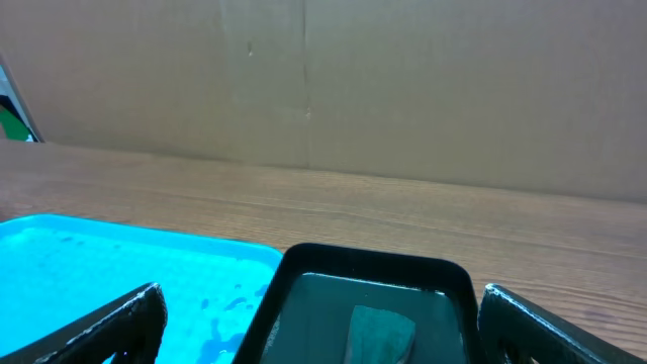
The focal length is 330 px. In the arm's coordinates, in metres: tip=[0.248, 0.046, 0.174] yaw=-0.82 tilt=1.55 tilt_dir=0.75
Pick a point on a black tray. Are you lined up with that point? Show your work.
Black tray: at (374, 265)
Going straight down, the gripper lands: below the picture
Gap right in the picture ≈ 0.058 m
Gap up in the picture ≈ 0.207 m
Picture right, in the arm's axes = (cos(yaw), sin(yaw)) = (cos(-0.82), sin(-0.82)) = (0.682, -0.731)
Picture up, in the arm's axes = (-sin(yaw), cos(yaw)) = (0.731, 0.682)
Move = gap right × picture right + gap up × picture up = 0.058 × (0.682, -0.731) + 0.207 × (0.731, 0.682) = (0.191, 0.099) m
Goal = tip + move = (0.248, 0.046) + (0.191, 0.099) = (0.439, 0.145) m
Distance to move = √(0.191² + 0.099²) = 0.215 m
Lined up (within 0.02 m)? 0.215 ≥ 0.02, so no
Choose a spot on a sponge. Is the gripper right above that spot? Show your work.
Sponge: at (379, 332)
Going straight down, the gripper lands: below the picture
Gap right in the picture ≈ 0.048 m
Gap up in the picture ≈ 0.116 m
Picture right, in the arm's axes = (cos(yaw), sin(yaw)) = (cos(-0.82), sin(-0.82)) = (0.682, -0.731)
Picture up, in the arm's axes = (-sin(yaw), cos(yaw)) = (0.731, 0.682)
Move = gap right × picture right + gap up × picture up = 0.048 × (0.682, -0.731) + 0.116 × (0.731, 0.682) = (0.118, 0.044) m
Goal = tip + move = (0.248, 0.046) + (0.118, 0.044) = (0.366, 0.090) m
Distance to move = √(0.118² + 0.044²) = 0.126 m
Lined up (within 0.02 m)? 0.126 ≥ 0.02, so no
